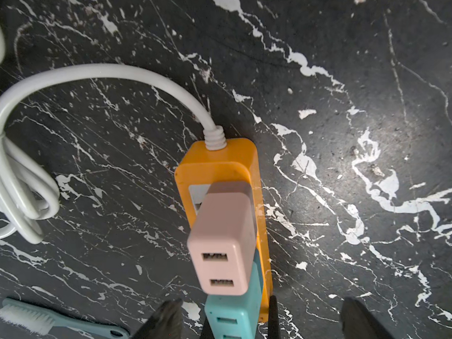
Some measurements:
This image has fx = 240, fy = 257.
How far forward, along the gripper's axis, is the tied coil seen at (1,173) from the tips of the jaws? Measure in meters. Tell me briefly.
Something like 0.075 meters.
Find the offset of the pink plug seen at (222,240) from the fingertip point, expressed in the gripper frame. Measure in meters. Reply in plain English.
0.019 meters left, 0.014 meters up and 0.022 meters forward to reach the pink plug seen at (222,240).
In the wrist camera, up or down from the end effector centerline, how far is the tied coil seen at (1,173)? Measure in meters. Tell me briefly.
Roughly 0.019 meters up.
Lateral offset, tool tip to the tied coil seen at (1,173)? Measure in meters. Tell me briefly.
About 0.168 meters left.
